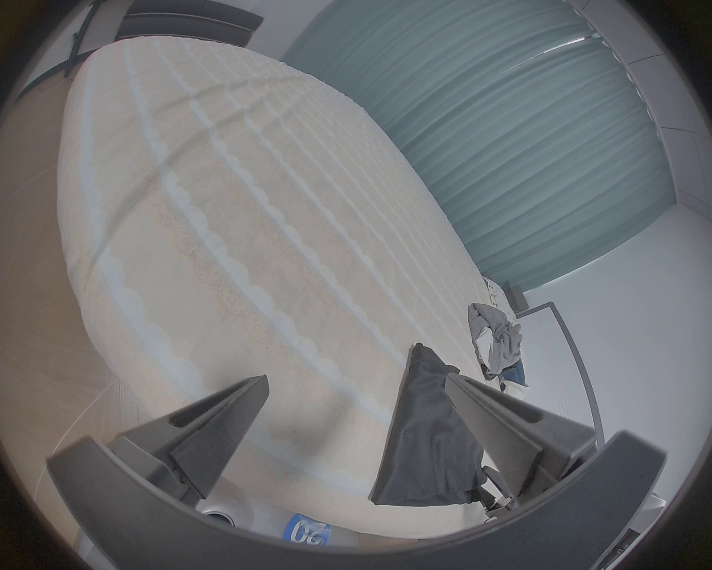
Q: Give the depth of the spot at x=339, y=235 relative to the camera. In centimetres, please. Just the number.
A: 25.2
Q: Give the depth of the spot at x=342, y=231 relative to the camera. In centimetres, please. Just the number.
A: 26.1
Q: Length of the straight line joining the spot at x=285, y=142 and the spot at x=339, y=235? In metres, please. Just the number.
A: 0.182
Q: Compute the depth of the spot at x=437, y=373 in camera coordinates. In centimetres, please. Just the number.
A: 23.9
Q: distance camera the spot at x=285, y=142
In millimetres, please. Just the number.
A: 252
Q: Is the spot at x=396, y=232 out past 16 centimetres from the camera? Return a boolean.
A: true
